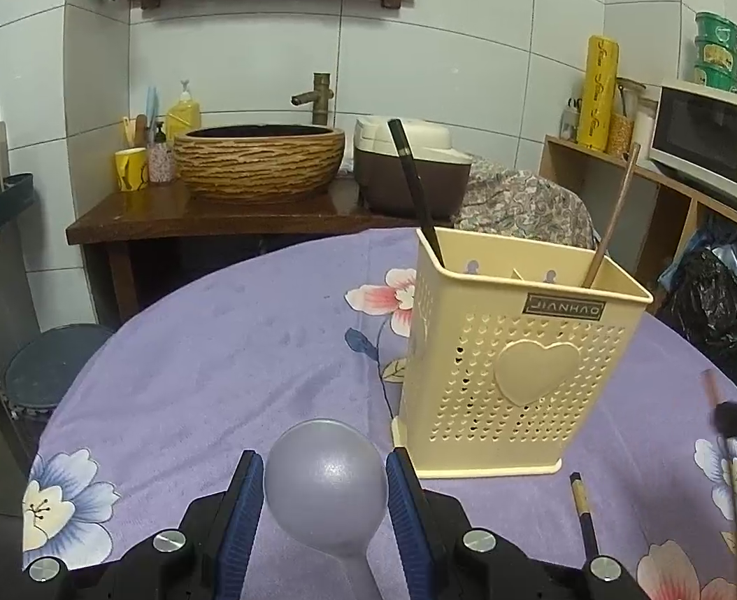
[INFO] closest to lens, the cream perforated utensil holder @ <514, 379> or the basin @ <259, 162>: The cream perforated utensil holder
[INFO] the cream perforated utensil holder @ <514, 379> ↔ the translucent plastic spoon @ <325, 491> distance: 6.4 inches
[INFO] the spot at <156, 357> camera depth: 14.1 inches
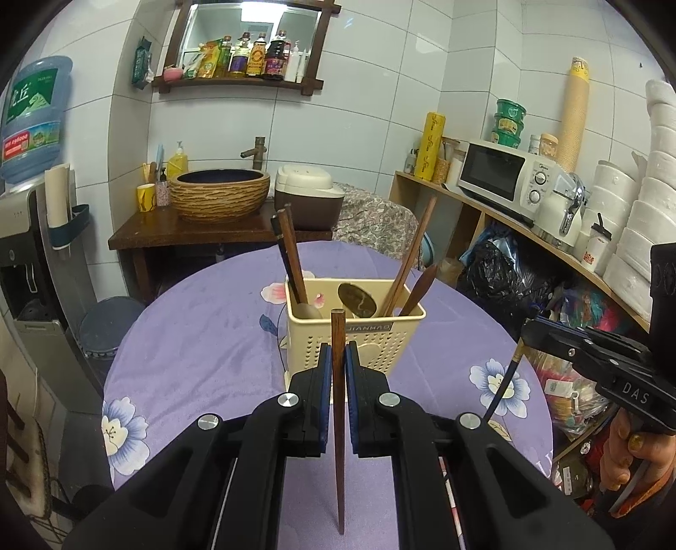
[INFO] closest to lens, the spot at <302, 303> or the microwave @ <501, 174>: The spot at <302, 303>
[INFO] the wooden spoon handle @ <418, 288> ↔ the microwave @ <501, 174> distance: 35.3 inches
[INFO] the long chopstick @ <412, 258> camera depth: 12.0 inches
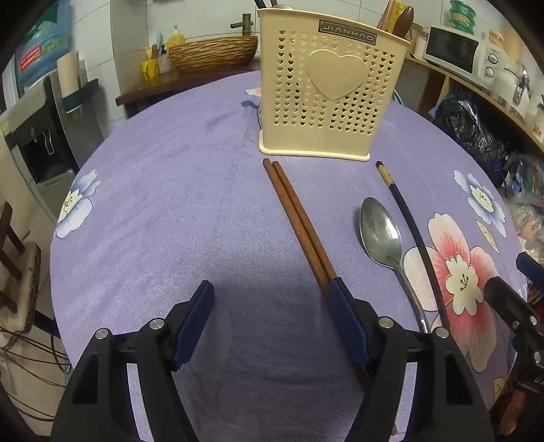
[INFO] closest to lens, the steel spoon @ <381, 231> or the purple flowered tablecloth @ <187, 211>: The steel spoon
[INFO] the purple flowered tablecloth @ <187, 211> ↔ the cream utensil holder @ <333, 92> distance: 6.7 inches
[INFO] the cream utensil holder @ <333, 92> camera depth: 6.2 inches
